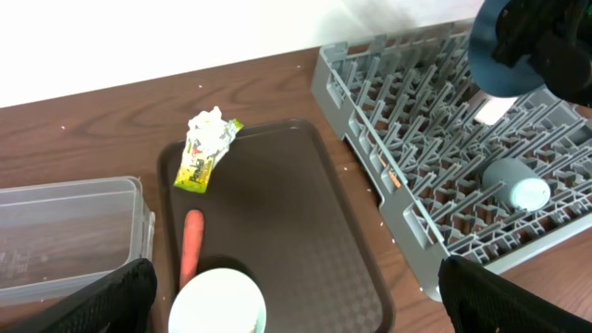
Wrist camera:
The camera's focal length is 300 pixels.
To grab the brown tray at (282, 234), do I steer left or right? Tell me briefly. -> Going by the photo, left.
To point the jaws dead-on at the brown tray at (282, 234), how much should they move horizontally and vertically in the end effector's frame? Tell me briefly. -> Shift 25 mm to the left and 242 mm down.
